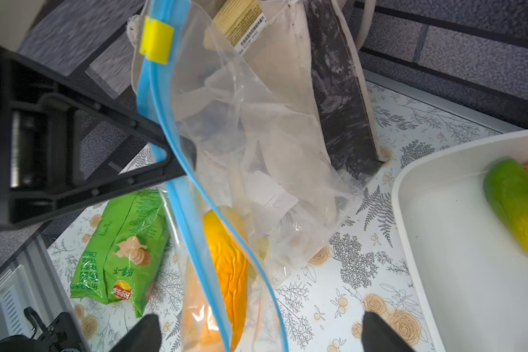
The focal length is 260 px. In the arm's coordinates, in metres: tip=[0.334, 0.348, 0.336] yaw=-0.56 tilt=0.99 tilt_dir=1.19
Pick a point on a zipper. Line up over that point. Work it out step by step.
Zipper: pixel (146, 85)
Where the gripper would land: (317, 332)
Offset right in the image ≈ -0.048 m
Offset up in the image ≈ 0.096 m
Image right, in the arm's axes = (cos(yaw), sin(yaw)) = (cos(-0.56), sin(-0.56)) = (0.847, -0.531)
Image up, in the arm's axes = (-sin(yaw), cos(yaw)) = (0.531, 0.847)
Move = offset right × image right + offset up × image up = -0.048 × (0.847, -0.531) + 0.096 × (0.531, 0.847) = (0.010, 0.107) m
New position = tip + move = (0.334, 0.348) + (0.010, 0.107) = (0.344, 0.455) m
Distance to move = √(0.010² + 0.107²) = 0.107 m
Lined up to begin with (within 0.02 m)? 0.107 ≥ 0.02, so no
